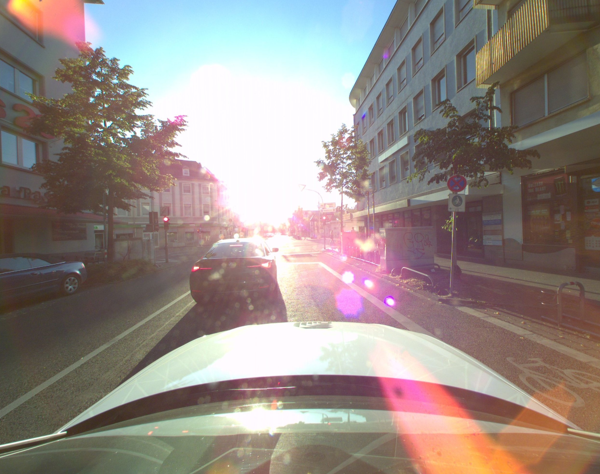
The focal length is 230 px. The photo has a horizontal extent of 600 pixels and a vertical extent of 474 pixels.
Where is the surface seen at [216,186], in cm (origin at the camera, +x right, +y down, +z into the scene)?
(-1472, -882, 4199)

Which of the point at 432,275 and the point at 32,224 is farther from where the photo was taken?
the point at 32,224

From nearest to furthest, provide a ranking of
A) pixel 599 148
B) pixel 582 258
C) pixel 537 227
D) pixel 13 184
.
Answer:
pixel 599 148 → pixel 582 258 → pixel 537 227 → pixel 13 184

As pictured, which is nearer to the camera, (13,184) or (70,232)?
(13,184)

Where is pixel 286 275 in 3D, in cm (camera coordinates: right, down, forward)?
(-48, 139, 872)

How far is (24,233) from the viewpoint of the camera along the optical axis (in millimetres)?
10637

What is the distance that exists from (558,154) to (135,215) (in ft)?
145

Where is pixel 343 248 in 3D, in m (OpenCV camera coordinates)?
(2.87, 0.77, 15.30)

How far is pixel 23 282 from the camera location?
6085mm

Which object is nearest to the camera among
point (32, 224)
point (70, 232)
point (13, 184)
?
point (13, 184)

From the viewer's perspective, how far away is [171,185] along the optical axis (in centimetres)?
1066

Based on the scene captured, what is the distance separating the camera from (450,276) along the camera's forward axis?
6472mm

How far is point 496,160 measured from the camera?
498 cm

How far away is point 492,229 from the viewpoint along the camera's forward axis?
9.51 meters

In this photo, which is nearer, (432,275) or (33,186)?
(432,275)

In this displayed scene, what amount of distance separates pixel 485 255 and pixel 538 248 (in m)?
2.11

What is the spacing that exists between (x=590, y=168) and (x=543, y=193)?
1534 millimetres

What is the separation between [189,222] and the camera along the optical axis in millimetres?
39962

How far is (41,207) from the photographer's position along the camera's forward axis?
980cm

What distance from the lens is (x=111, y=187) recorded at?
10785 mm

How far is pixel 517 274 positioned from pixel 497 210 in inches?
139

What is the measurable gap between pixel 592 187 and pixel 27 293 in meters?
15.4

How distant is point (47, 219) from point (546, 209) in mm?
18323
